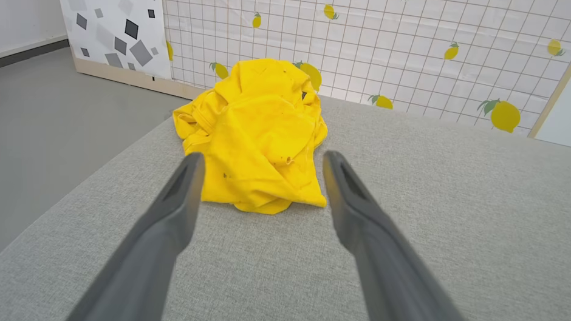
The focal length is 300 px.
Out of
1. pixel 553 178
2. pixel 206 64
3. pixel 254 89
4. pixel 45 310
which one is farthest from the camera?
pixel 206 64

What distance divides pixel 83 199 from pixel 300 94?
273 millimetres

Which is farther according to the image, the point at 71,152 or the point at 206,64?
the point at 206,64

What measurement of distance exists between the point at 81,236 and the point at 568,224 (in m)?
0.456

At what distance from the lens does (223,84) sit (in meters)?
0.355

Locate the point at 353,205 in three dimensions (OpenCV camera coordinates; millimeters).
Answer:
(19, 12, 86)

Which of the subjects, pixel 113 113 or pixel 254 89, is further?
pixel 113 113

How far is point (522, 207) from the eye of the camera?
0.316 meters

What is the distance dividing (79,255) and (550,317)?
364 mm

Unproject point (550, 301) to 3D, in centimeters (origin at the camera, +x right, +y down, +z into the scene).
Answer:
(19.7, 10.5, 23.9)

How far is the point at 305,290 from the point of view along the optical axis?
0.230m

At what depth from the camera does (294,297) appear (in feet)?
0.738

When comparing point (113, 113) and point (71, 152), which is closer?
point (71, 152)

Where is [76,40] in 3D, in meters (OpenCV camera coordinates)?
(-0.920, -0.530, 1.163)

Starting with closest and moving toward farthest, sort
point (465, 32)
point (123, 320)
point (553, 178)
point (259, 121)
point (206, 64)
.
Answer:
point (123, 320), point (259, 121), point (553, 178), point (465, 32), point (206, 64)

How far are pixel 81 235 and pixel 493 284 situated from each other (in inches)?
13.52

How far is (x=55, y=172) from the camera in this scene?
0.810 meters

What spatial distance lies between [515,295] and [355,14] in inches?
31.91

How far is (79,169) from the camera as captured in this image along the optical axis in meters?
0.828

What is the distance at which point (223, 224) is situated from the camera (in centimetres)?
26.7

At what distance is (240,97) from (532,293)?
30.7 centimetres

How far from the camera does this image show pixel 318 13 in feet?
2.881

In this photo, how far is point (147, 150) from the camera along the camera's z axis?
13.97 inches
